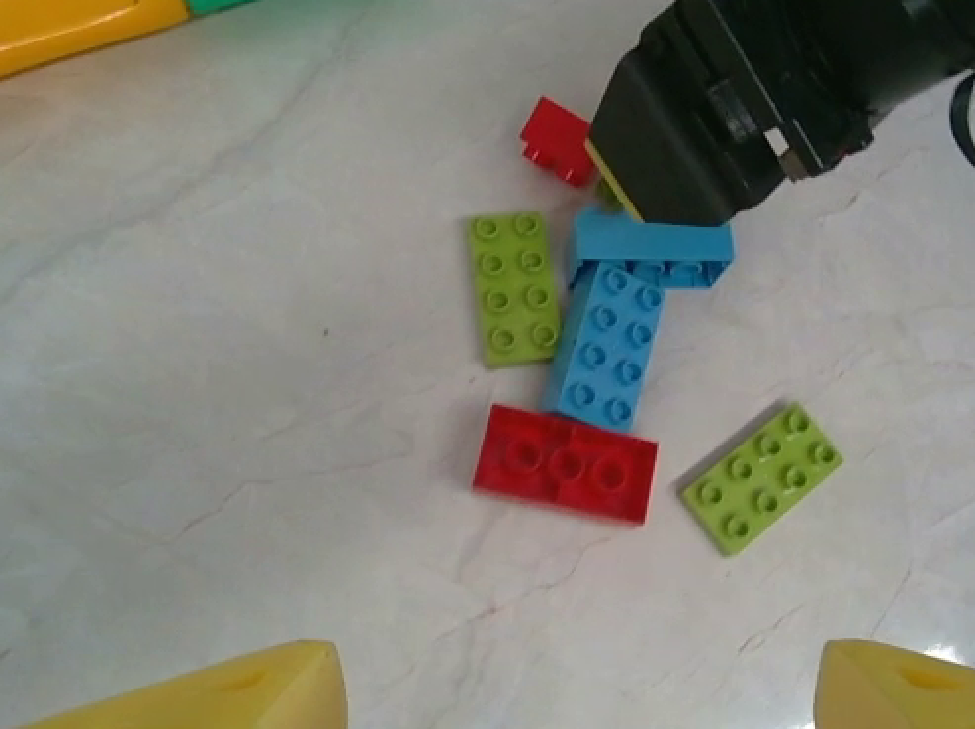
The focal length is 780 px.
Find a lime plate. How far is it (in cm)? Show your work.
Pixel: (764, 481)
Edges: (733, 446), (788, 511)
Apparent size = sqrt((788 - 733)**2 + (511 - 446)**2) = 85 px
Real size ~ 3.3 cm
Distance from the camera = focal length * real size / apparent size = 780 * 3.3 / 85 = 30.3 cm
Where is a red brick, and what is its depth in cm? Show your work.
Pixel: (564, 465)
Edges: (482, 446), (652, 482)
Apparent size = sqrt((652 - 482)**2 + (482 - 446)**2) = 174 px
Real size ~ 6.4 cm
Distance from the camera = focal length * real size / apparent size = 780 * 6.4 / 174 = 28.7 cm
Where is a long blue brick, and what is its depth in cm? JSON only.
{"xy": [610, 338], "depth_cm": 29.8}
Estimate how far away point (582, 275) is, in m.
0.312
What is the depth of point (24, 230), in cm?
29.9
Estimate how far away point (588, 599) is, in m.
0.293
